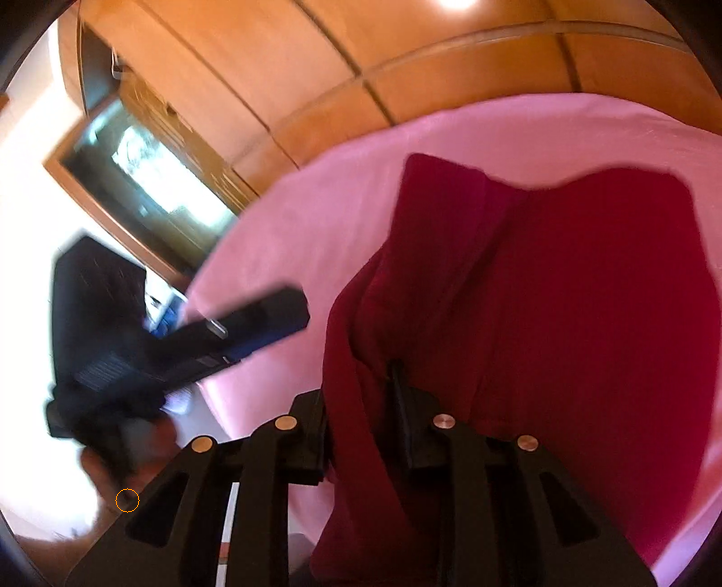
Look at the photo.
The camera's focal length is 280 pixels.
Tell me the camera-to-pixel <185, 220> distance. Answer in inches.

100.1

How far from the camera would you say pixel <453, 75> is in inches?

13.0

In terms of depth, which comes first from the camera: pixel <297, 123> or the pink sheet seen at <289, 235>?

pink sheet seen at <289, 235>

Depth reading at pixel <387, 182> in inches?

14.6

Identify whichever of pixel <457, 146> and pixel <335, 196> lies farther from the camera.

pixel <335, 196>

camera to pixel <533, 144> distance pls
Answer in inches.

9.5

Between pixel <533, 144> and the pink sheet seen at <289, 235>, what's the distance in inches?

15.8

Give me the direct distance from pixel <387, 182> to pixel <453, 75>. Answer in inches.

9.5

